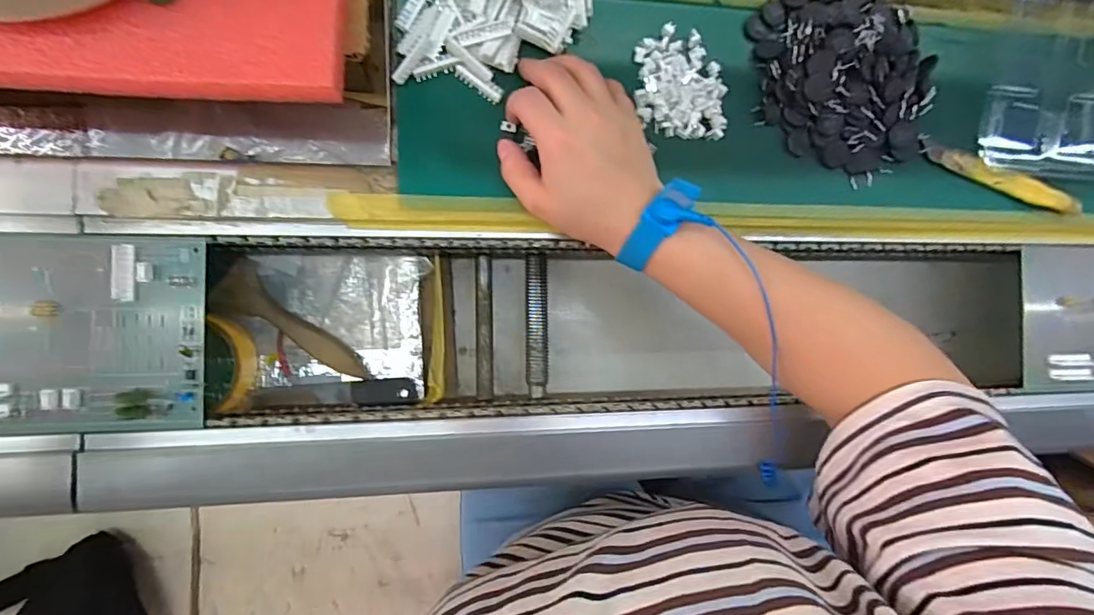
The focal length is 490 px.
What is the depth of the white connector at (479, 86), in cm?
34.1
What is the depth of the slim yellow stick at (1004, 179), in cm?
39.6
